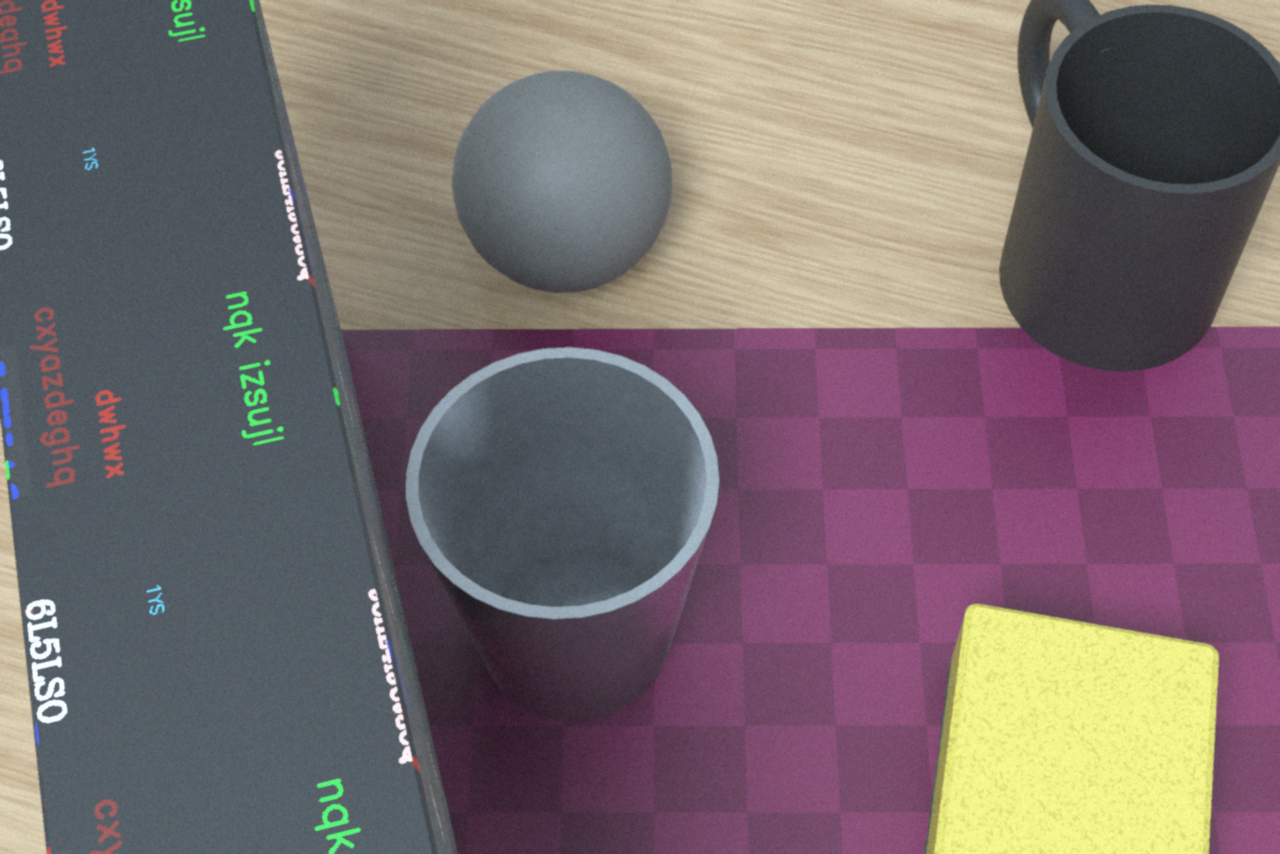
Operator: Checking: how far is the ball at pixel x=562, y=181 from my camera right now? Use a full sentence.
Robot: In this image, the depth of the ball at pixel x=562, y=181 is roughly 555 millimeters.
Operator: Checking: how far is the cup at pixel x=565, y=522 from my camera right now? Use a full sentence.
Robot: In this image, the depth of the cup at pixel x=565, y=522 is roughly 541 millimeters.
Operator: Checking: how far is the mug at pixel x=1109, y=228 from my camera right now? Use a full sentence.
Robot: In this image, the depth of the mug at pixel x=1109, y=228 is roughly 534 millimeters.
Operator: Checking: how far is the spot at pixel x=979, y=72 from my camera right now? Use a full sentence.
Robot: In this image, the depth of the spot at pixel x=979, y=72 is roughly 654 millimeters.
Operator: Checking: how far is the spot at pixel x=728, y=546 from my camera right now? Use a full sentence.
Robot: In this image, the depth of the spot at pixel x=728, y=546 is roughly 558 millimeters.
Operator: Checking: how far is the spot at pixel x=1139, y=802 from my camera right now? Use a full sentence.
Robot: In this image, the depth of the spot at pixel x=1139, y=802 is roughly 478 millimeters.
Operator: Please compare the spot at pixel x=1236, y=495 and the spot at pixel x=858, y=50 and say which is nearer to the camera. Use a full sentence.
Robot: Between the spot at pixel x=1236, y=495 and the spot at pixel x=858, y=50, the one closer to the camera is the spot at pixel x=1236, y=495.
